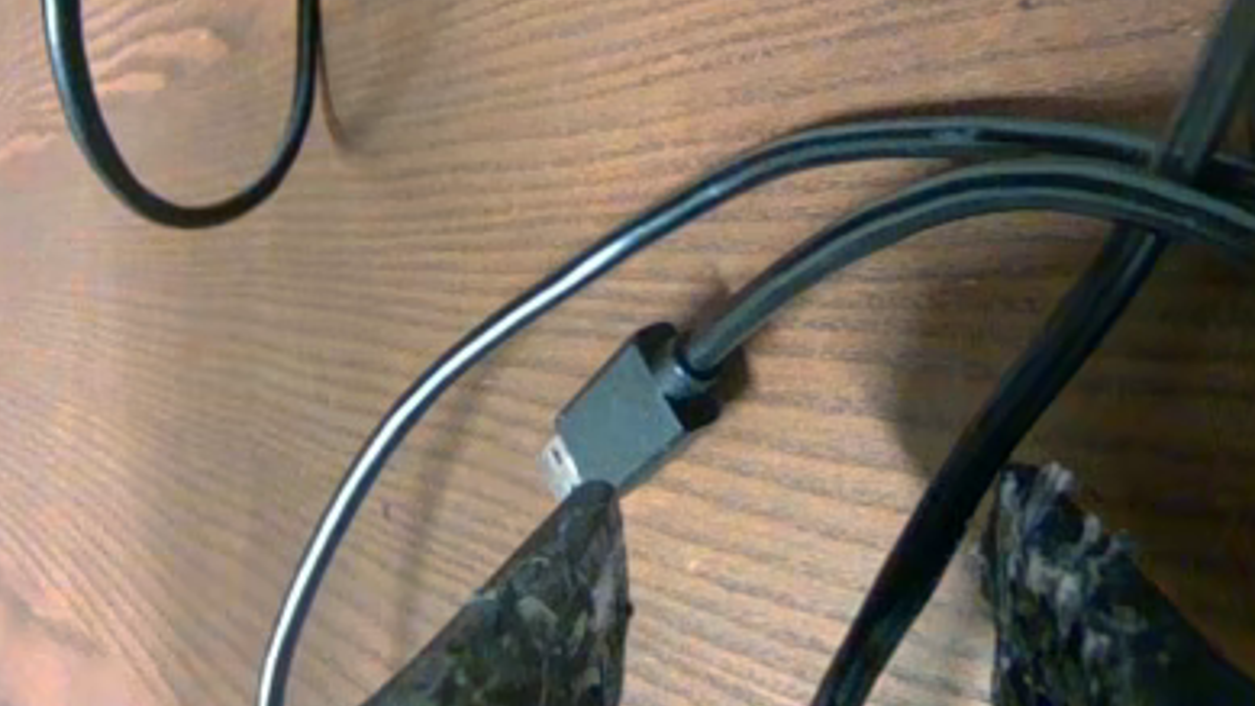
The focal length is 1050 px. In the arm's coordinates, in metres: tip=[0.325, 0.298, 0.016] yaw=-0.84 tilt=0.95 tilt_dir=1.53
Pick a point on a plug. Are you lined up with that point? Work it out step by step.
Plug: at (646, 401)
Spot straight below the gripper: (875, 569)
Error right in the image ≈ -0.037 m
Error up in the image ≈ 0.016 m
Image right, in the arm's axes = (cos(yaw), sin(yaw)) = (cos(-0.84), sin(-0.84)) = (0.667, -0.745)
Image up, in the arm's axes = (-sin(yaw), cos(yaw)) = (0.745, 0.667)
Move = error right × image right + error up × image up = -0.037 × (0.667, -0.745) + 0.016 × (0.745, 0.667) = (-0.013, 0.038) m
Target = tip + move = (0.325, 0.298) + (-0.013, 0.038) = (0.312, 0.336) m
Length of the move = √((-0.013)² + 0.038²) = 0.040 m
Lined up (within 0.02 m)? 0.040 ≥ 0.02, so no
